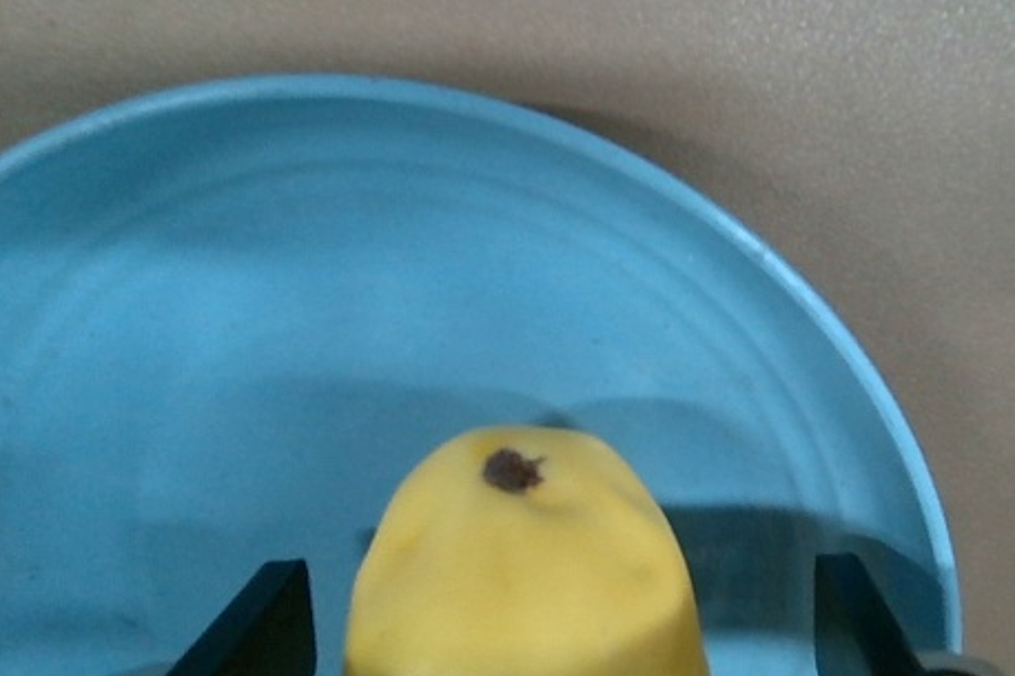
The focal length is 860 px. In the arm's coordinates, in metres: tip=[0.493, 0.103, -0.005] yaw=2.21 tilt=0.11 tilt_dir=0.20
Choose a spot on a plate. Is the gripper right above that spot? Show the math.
Plate: pixel (207, 311)
Going straight down, the gripper lands at: (567, 592)
Error right in the image ≈ -0.059 m
Error up in the image ≈ 0.058 m
Image right, in the arm's axes = (cos(yaw), sin(yaw)) = (cos(2.21), sin(2.21)) = (-0.597, 0.803)
Image up, in the arm's axes = (-sin(yaw), cos(yaw)) = (-0.803, -0.597)
Move = error right × image right + error up × image up = -0.059 × (-0.597, 0.803) + 0.058 × (-0.803, -0.597) = (-0.011, -0.082) m
Goal = tip + move = (0.493, 0.103) + (-0.011, -0.082) = (0.482, 0.021) m
Distance to move = √((-0.011)² + (-0.082)²) = 0.083 m
Lined up (within 0.02 m)? 0.083 ≥ 0.02, so no
